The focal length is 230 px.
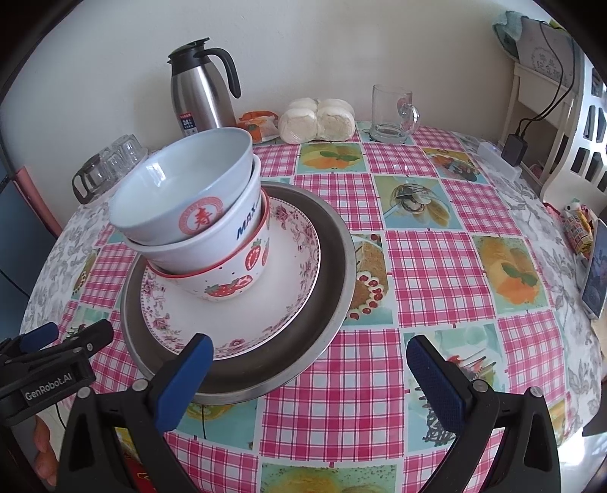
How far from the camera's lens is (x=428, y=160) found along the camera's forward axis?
0.361 meters

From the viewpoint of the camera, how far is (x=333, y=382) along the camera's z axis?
0.184 meters

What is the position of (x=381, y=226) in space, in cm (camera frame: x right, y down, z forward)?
(9.1, -5.1, 27.9)

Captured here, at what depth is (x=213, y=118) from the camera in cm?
38.5

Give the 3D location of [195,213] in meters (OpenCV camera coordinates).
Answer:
(-0.058, -0.028, 0.109)

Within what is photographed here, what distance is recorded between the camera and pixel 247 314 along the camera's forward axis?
0.188 m

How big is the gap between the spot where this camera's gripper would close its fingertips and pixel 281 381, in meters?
0.039

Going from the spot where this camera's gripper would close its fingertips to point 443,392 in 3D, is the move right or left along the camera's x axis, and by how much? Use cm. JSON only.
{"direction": "right", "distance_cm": 5.0}

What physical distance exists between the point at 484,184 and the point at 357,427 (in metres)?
0.434

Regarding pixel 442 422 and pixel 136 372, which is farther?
pixel 136 372

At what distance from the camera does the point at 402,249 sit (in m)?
0.257

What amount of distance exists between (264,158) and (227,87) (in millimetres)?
248

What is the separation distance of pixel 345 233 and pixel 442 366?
0.462 ft

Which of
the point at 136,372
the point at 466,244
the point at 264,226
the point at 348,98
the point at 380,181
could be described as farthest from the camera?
the point at 348,98

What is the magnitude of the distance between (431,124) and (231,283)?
645 mm

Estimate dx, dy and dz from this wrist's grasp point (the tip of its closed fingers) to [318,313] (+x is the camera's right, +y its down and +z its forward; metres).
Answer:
(0.006, -0.004, 0.034)

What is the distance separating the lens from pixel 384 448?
0.144 m

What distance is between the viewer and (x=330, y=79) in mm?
427

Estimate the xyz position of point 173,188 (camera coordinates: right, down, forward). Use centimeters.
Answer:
(-11.1, -6.5, 16.1)

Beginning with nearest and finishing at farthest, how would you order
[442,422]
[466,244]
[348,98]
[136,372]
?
[442,422] → [136,372] → [466,244] → [348,98]

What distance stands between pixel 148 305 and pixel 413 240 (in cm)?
29.8

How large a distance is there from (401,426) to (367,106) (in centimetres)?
63.7

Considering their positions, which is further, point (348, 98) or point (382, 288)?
point (348, 98)

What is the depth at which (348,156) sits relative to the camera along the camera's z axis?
37.6cm

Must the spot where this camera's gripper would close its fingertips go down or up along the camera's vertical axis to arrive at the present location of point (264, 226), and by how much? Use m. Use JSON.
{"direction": "up", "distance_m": 0.066}

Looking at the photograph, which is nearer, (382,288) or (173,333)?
(173,333)

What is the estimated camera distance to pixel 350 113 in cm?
37.4
